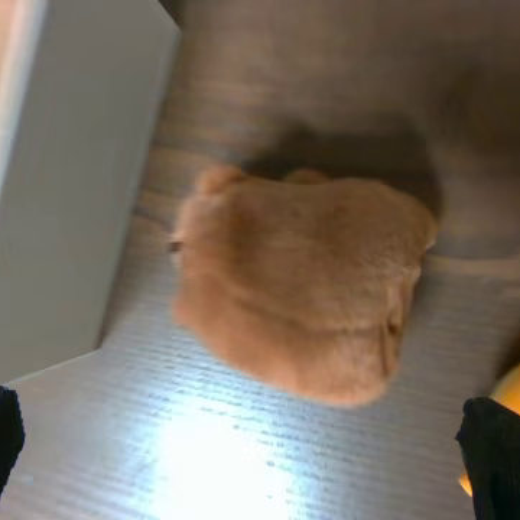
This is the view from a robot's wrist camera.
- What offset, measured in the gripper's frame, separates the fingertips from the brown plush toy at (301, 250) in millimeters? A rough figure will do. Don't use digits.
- twenty-one millimetres right, eight millimetres up and seventy-two millimetres forward
